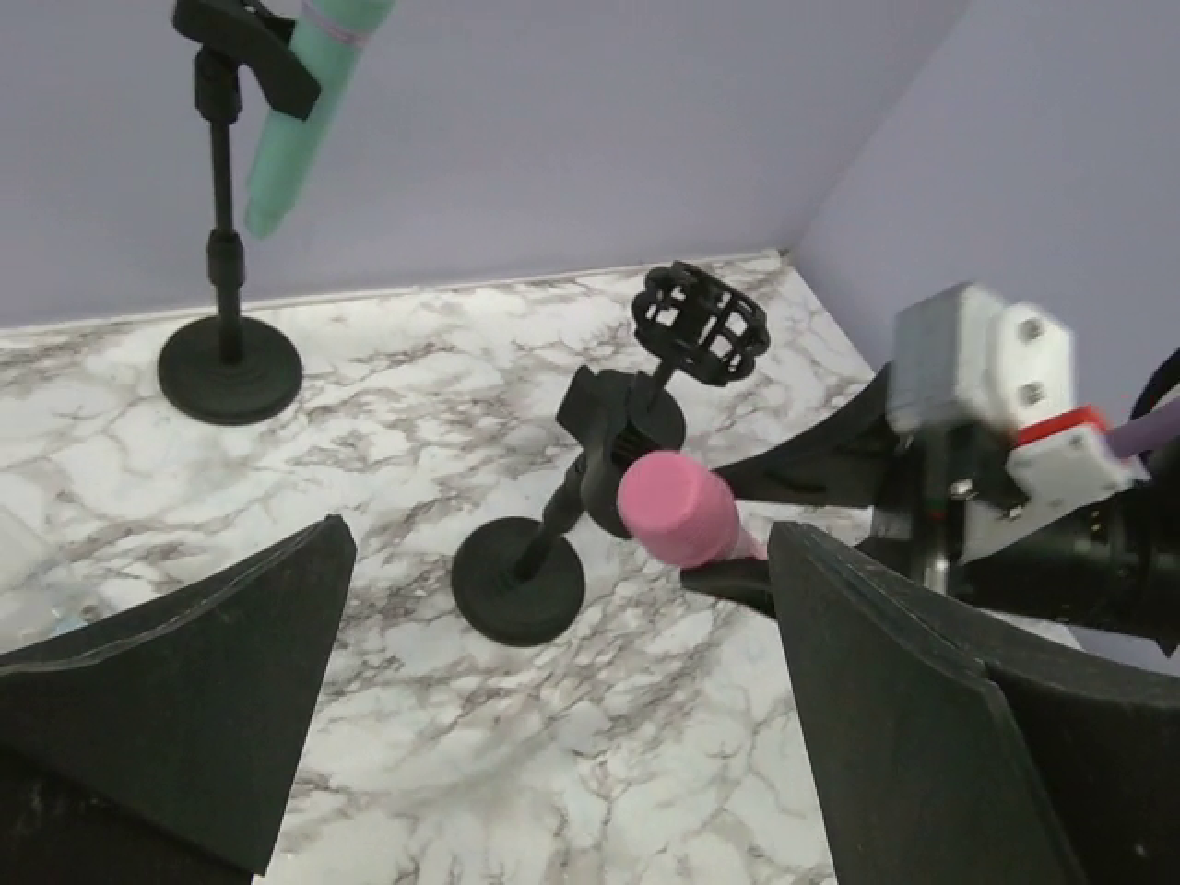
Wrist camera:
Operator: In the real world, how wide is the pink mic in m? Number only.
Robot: 0.043
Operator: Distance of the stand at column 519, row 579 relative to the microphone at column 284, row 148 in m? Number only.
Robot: 0.342
